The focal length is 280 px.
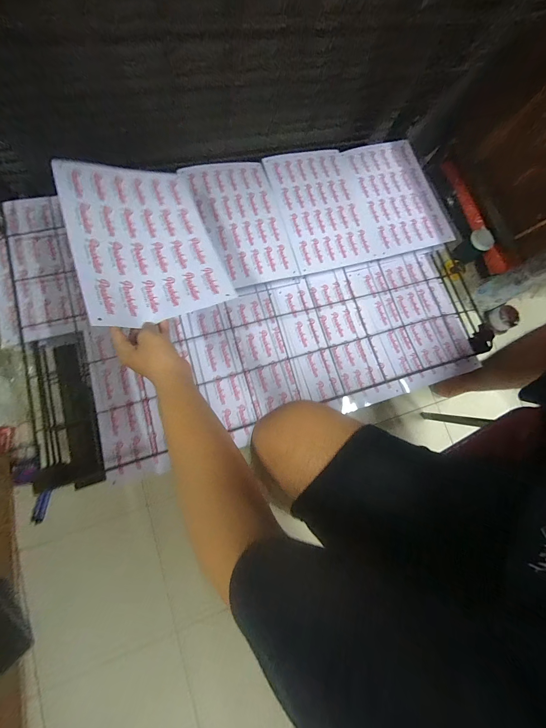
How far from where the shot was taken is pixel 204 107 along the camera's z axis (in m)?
0.579

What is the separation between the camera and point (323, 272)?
71.0 centimetres

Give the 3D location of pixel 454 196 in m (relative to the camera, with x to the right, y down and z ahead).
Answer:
(0.630, -0.584, 0.990)

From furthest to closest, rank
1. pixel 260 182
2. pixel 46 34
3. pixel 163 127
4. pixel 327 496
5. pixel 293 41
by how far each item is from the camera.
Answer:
pixel 260 182 → pixel 163 127 → pixel 293 41 → pixel 46 34 → pixel 327 496

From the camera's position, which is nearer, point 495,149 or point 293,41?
point 293,41

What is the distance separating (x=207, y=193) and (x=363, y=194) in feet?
1.303

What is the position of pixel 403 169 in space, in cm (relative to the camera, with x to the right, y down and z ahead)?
(35.4, -52.7, 77.0)

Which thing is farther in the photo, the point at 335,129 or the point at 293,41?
the point at 335,129

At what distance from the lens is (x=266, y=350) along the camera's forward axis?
2.130 ft

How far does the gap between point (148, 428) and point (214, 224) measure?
0.474m

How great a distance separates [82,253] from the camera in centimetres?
41.6

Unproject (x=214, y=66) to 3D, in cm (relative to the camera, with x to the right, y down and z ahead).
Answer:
(-10.6, -53.5, 51.3)

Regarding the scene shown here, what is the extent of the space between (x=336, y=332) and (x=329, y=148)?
19.29 inches

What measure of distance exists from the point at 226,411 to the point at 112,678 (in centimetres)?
72.1

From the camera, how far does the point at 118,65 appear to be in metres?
0.476

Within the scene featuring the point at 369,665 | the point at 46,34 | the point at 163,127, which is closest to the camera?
the point at 369,665

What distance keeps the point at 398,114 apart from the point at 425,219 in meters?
0.259

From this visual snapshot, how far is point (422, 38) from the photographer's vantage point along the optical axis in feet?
1.710

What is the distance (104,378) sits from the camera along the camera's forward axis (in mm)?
586

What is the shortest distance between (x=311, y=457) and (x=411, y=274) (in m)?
0.658

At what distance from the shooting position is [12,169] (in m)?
0.574

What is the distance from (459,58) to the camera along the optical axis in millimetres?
580

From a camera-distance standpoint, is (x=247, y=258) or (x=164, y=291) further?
(x=247, y=258)
